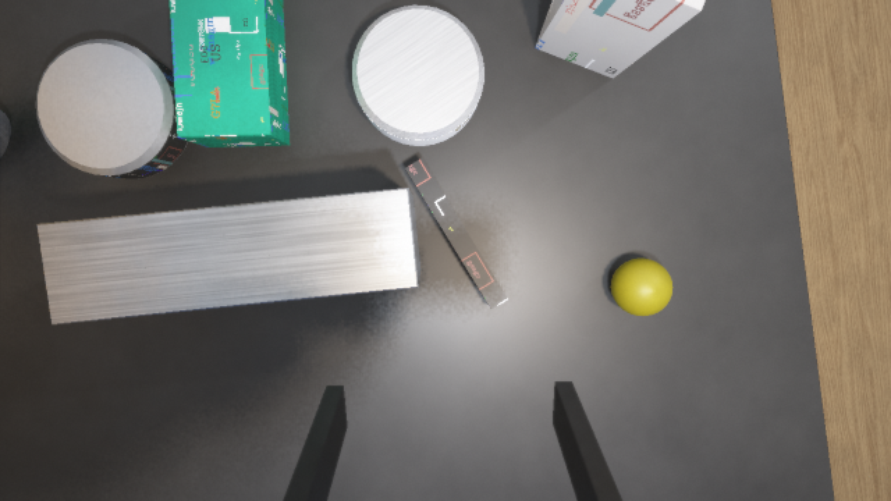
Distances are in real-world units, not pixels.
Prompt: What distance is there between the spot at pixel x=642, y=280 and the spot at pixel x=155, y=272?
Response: 287 mm

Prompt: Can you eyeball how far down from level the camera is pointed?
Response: 86°

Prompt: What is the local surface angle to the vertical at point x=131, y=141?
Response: 90°

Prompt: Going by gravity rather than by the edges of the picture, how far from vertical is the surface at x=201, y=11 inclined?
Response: 90°

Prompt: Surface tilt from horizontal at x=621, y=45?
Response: 90°

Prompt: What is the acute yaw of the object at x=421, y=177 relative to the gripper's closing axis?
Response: 60°

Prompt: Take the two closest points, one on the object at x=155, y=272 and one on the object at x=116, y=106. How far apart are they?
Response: 30 mm

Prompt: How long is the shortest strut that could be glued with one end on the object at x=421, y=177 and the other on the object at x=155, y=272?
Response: 5 mm

